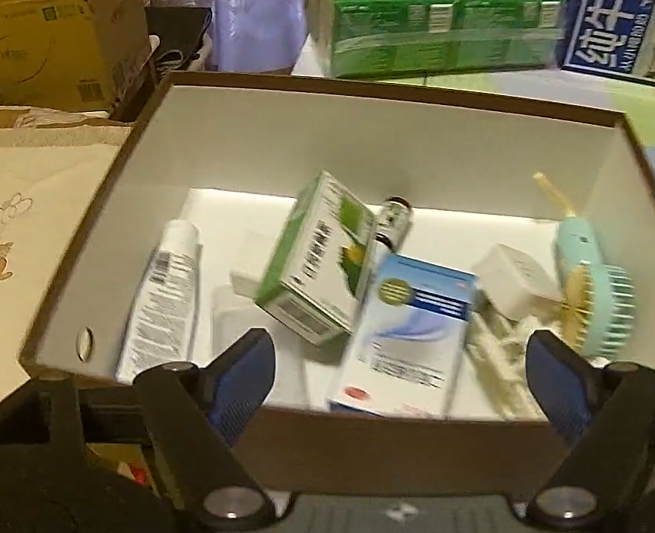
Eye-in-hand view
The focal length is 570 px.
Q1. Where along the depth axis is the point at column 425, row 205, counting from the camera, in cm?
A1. Looks like 46 centimetres.

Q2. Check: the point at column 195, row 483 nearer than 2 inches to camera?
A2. no

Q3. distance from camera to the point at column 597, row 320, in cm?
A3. It's roughly 33 centimetres from the lens.

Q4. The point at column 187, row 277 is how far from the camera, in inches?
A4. Somewhere near 16 inches.

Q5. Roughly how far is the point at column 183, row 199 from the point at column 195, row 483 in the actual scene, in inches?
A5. About 16 inches.

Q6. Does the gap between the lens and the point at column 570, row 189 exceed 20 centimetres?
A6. yes

